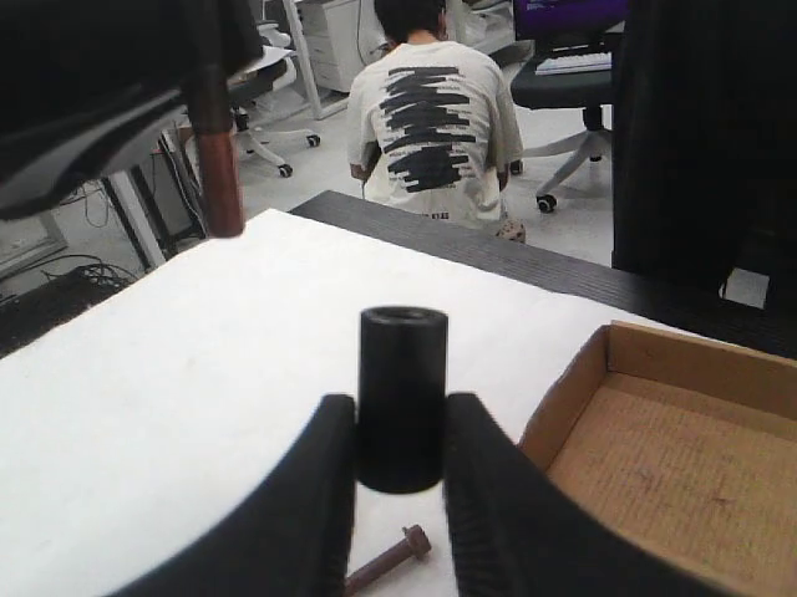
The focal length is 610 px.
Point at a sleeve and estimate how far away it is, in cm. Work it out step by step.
Position in the image: (402, 361)
Edge pixels: (398, 494), (404, 306)
Span in pixels = √((404 - 398)² + (494 - 306)²) = 188 px
Actual span ≈ 3.5 cm
Depth = focal length × actual span / span in pixels = 610 × 3.5 / 188 = 11.4 cm
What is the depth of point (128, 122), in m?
0.157
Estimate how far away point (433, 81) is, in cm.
156.0
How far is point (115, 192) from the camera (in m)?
1.867
